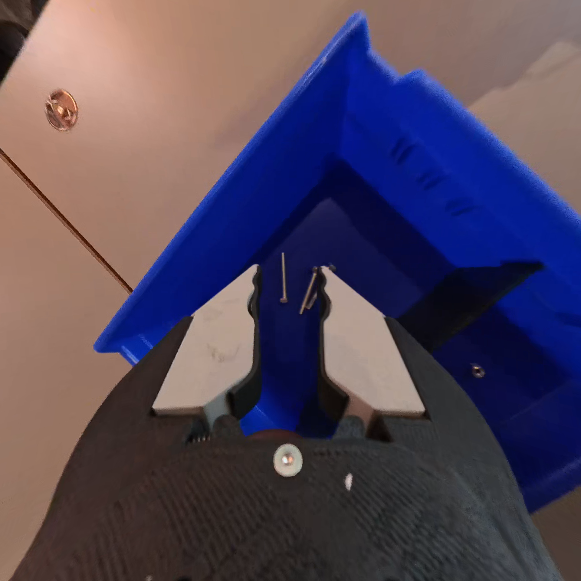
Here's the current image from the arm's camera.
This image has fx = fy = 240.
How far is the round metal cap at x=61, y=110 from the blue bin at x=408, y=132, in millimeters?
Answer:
312
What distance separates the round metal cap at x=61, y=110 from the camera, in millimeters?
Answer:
232
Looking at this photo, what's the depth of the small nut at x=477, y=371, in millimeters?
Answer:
209
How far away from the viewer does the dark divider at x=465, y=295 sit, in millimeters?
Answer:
153
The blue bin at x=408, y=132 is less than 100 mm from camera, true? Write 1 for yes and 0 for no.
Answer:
0
